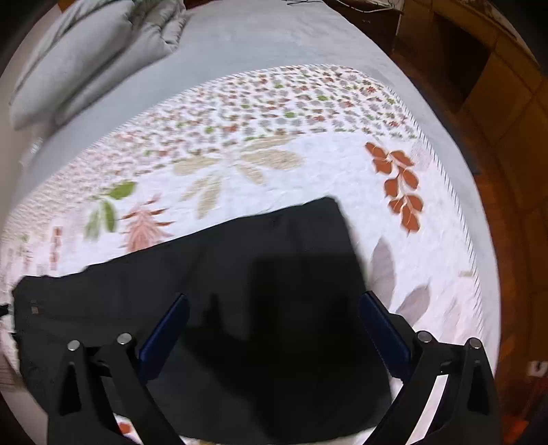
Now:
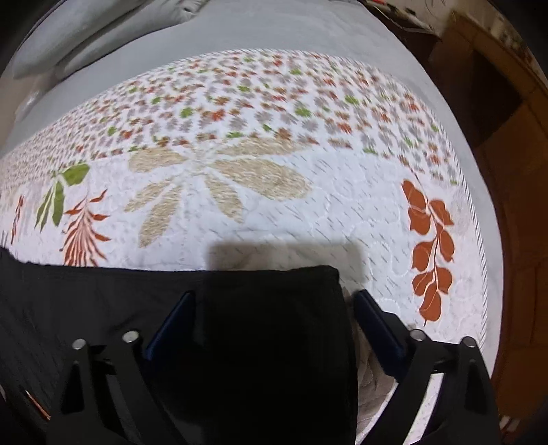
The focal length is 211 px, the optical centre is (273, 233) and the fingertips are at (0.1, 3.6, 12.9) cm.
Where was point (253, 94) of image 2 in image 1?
[253, 109]
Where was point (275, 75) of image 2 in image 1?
[264, 92]
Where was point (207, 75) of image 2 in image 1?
[214, 100]
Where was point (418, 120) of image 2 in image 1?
[376, 99]
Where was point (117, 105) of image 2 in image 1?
[143, 134]
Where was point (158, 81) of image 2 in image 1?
[175, 111]
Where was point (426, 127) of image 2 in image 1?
[384, 102]
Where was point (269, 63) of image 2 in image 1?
[257, 82]
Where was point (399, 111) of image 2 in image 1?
[360, 95]
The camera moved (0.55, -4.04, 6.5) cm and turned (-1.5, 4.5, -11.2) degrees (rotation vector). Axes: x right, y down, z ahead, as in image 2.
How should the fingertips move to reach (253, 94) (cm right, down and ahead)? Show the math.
Match in image 1: (253, 109)
Lens distortion: too large to triangulate
Depth ~ 14.7 cm
Right of the camera ~ -1.7 cm
Down from the camera ~ -11.5 cm
From the fingertips = (right, down, depth) - fingertips = (-1.7, -11.5, 14.7) - (0.1, 3.6, 12.9) = (-1.8, -15.1, 1.8) cm
Is that point where the fingertips would close? no
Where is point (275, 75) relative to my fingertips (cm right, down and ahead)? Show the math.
Match in image 1: (264, 92)
Lens distortion: too large to triangulate
Depth ~ 15.7 cm
Right of the camera ~ 0.1 cm
Down from the camera ~ -14.8 cm
From the fingertips = (right, down, depth) - fingertips = (0.1, -14.8, 15.7) - (0.1, 3.6, 12.9) = (0.0, -18.4, 2.8) cm
Is that point where the fingertips would close? no
